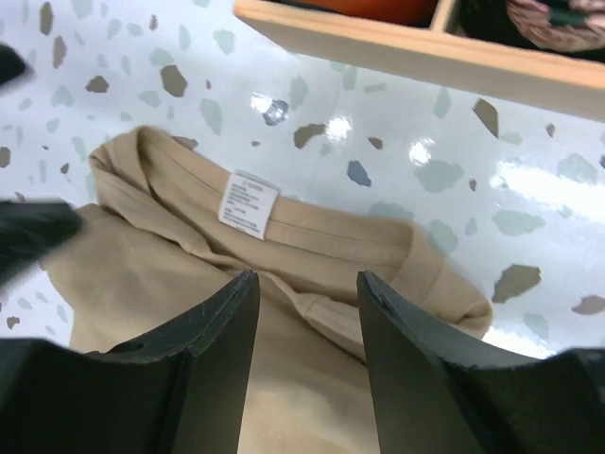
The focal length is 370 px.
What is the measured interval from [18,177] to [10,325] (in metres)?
0.135

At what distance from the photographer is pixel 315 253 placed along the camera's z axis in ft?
0.670

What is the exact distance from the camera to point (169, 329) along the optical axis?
0.283 feet

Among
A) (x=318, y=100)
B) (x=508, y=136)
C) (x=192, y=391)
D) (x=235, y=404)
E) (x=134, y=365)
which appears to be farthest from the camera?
(x=318, y=100)

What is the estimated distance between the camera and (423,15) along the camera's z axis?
127mm

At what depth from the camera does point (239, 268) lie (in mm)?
216

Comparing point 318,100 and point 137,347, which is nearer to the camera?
point 137,347

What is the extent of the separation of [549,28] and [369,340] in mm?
108

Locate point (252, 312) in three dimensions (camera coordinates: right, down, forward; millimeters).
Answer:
(-20, 28, 132)

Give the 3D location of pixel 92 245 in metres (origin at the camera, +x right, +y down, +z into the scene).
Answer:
(-0.127, 0.007, 0.214)

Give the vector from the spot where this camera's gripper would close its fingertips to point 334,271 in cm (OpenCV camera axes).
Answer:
(1.4, 0.3, 5.0)

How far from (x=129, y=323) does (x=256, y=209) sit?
9.1 cm

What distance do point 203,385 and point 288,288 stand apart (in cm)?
12.5

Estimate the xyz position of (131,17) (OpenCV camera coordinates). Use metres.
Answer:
(-0.108, -0.131, 0.223)

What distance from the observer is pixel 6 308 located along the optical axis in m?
0.319

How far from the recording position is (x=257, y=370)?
0.571 feet

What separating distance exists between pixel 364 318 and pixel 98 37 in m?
0.241

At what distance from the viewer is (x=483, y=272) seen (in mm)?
179

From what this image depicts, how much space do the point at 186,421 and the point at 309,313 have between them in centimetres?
12.3

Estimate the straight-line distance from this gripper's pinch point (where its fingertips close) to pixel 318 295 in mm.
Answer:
47

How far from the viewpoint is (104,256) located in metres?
0.212

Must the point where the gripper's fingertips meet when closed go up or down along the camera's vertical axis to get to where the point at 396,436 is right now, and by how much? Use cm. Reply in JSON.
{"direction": "down", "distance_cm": 2.9}

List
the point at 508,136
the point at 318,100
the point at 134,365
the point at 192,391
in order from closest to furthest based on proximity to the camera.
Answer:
1. the point at 134,365
2. the point at 192,391
3. the point at 508,136
4. the point at 318,100

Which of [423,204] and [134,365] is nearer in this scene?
[134,365]

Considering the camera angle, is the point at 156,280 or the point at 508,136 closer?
the point at 508,136

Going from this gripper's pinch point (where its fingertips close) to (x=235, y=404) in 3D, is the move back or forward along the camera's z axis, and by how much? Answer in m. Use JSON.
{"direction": "back", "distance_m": 0.044}

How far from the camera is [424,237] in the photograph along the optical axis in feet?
0.586
